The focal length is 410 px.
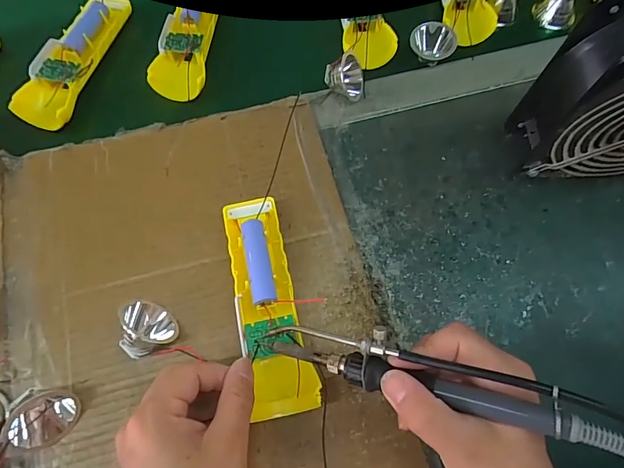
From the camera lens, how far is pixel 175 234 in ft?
1.109

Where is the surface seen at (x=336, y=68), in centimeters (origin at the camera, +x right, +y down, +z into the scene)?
(2.1, -14.2, 35.5)

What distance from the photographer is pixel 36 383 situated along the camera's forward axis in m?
0.296

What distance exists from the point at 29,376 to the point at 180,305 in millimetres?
113

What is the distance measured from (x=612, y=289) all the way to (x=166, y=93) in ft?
1.339

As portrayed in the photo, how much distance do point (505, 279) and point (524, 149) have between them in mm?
115

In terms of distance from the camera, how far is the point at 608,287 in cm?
32.6

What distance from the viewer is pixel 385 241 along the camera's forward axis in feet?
1.121

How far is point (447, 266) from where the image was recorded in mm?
335

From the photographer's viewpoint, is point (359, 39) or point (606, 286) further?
point (359, 39)

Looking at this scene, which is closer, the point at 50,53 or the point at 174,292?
the point at 174,292

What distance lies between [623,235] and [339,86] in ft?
0.863

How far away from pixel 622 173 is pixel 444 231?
0.485ft

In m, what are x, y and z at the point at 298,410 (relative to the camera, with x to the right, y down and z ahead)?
(-0.009, 0.118, 0.277)

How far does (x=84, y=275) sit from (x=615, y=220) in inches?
16.91

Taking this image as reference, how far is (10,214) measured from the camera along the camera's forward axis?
13.11 inches

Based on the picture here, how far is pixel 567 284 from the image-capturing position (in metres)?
0.328

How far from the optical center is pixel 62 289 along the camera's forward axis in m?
0.319

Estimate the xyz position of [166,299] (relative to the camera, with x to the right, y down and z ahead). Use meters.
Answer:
(-0.113, 0.051, 0.321)

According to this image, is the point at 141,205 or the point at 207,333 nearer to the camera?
the point at 207,333

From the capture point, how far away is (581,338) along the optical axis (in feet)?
1.042
